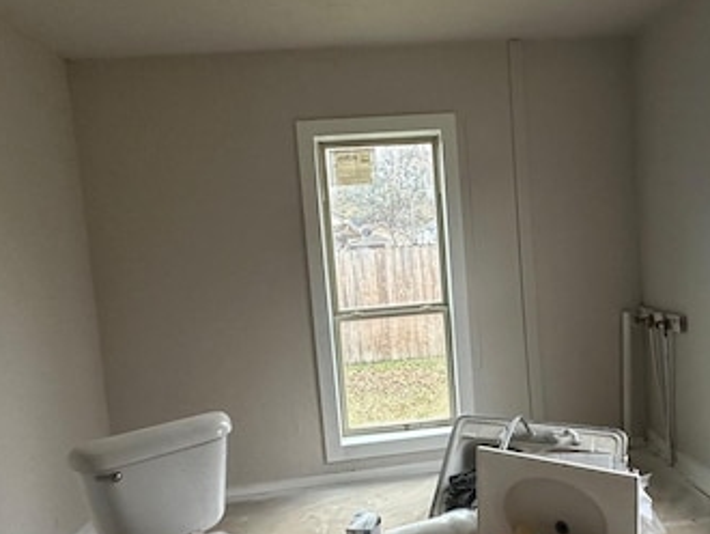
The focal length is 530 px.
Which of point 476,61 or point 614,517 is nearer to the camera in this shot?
point 614,517

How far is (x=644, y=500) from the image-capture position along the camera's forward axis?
1.80m

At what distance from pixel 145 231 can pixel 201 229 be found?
265 millimetres

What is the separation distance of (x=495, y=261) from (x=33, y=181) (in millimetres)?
2100

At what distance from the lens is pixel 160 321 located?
9.25ft

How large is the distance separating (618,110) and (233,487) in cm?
280

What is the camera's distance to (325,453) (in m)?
2.80

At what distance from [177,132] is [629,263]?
2.42 metres

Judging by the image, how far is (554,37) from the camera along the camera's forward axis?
263cm

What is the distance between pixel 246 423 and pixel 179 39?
6.09 feet

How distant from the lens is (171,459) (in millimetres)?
1634

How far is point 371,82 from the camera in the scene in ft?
8.93

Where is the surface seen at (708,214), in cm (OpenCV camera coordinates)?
(151, -22, 204)

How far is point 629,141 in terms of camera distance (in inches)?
104

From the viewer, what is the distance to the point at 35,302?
2.38m

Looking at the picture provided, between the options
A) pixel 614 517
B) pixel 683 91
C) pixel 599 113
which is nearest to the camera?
pixel 614 517

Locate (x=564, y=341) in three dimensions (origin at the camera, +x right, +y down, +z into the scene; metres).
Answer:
(1.15, 0.40, 2.71)

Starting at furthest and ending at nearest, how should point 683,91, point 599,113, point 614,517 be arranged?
point 599,113, point 683,91, point 614,517

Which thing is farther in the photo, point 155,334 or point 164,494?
point 155,334

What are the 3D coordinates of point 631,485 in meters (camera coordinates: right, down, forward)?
(0.88, 0.69, 1.53)

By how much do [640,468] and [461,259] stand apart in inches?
54.8

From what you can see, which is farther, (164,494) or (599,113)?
(599,113)

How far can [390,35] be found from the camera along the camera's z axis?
2.58m
